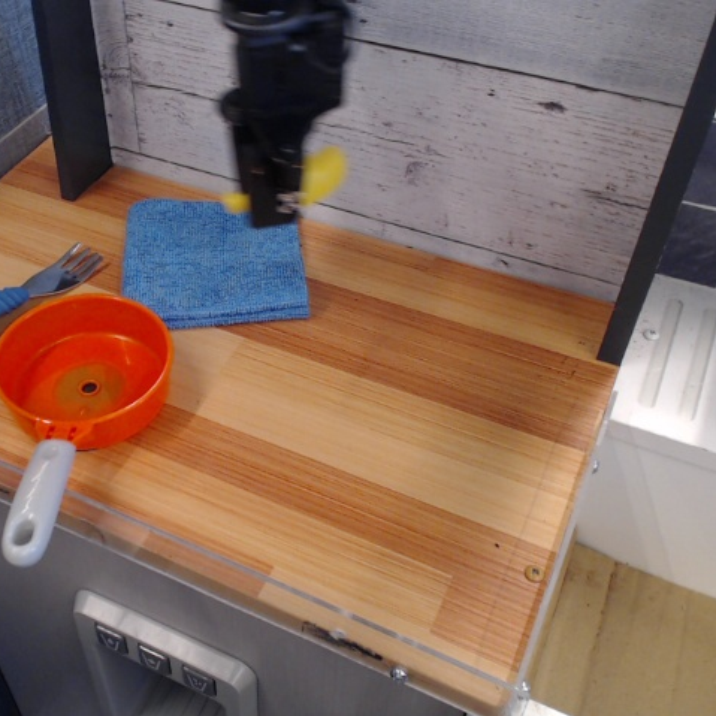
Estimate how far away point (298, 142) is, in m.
0.402
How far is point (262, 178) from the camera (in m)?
0.429
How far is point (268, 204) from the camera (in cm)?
45.3
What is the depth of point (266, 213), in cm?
45.7
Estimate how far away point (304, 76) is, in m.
0.409
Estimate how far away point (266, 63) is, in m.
0.400
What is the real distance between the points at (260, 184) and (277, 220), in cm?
3.4
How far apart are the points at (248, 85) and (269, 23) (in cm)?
3.3
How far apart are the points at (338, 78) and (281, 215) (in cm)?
7.6
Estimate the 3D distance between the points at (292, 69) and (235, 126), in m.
0.058
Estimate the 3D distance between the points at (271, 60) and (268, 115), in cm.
2.6
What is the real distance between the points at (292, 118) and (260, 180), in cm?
3.3
